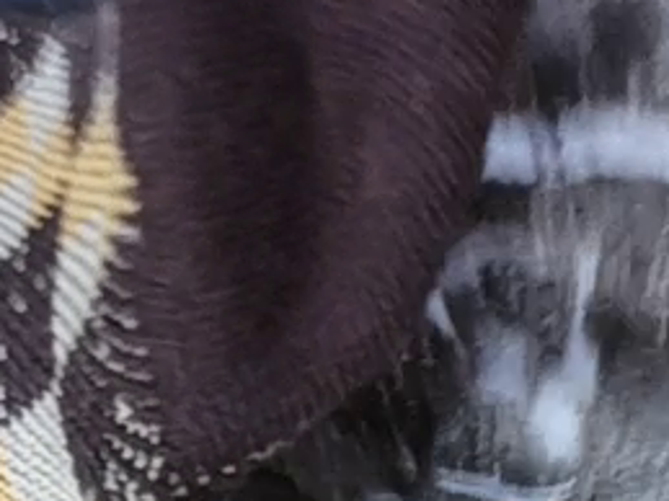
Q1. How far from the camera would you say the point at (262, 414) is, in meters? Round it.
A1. Estimated at 0.08 m.

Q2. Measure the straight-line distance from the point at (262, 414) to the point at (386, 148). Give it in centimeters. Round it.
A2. approx 3 cm

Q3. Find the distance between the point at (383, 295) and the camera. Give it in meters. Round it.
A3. About 0.09 m from the camera.

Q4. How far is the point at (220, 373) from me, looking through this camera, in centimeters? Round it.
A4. Around 8 cm.

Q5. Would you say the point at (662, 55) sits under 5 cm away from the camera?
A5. nope

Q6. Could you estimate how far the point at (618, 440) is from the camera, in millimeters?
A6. Close to 110 mm.

